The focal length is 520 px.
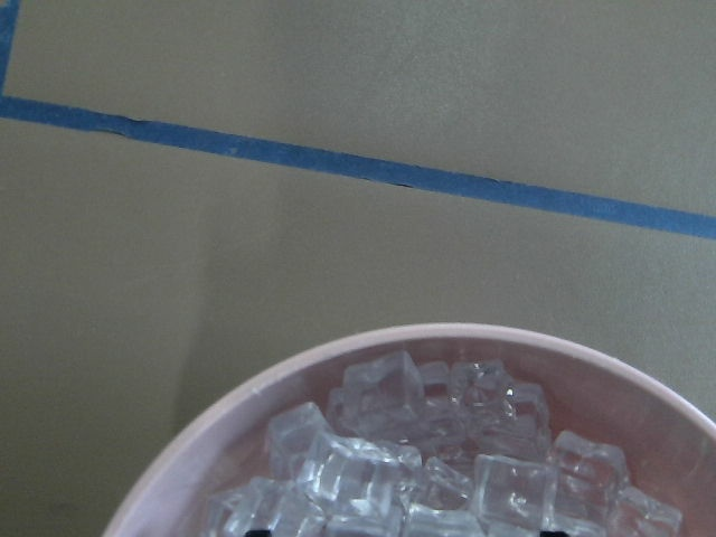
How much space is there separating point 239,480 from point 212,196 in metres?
0.121

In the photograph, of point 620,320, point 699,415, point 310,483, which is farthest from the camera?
point 620,320

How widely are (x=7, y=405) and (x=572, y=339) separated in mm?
253

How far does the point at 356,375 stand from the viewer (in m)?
0.179

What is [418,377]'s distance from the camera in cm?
17.8

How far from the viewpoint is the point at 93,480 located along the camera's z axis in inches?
8.99

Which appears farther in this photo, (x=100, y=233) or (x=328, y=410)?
(x=100, y=233)

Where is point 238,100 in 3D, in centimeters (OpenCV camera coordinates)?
(-5.5, -7.6, 23.4)

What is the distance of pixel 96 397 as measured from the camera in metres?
0.230

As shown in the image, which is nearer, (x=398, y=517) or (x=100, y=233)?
(x=398, y=517)

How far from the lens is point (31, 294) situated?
0.760ft

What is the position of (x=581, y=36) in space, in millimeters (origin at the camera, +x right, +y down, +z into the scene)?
(101, -105, 235)

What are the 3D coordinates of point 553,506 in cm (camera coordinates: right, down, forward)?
(6.6, 8.1, 17.5)

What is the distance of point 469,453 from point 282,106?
0.165 meters

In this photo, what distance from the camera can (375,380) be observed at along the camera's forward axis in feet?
0.582

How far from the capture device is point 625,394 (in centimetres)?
14.3

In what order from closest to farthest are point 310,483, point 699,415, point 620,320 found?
point 699,415
point 310,483
point 620,320

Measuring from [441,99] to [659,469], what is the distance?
6.60 inches

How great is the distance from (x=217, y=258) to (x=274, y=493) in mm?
106

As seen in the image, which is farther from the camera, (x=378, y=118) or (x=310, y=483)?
(x=378, y=118)

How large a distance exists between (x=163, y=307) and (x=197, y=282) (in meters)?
0.019

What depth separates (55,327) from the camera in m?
0.231

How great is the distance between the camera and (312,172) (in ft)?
0.762
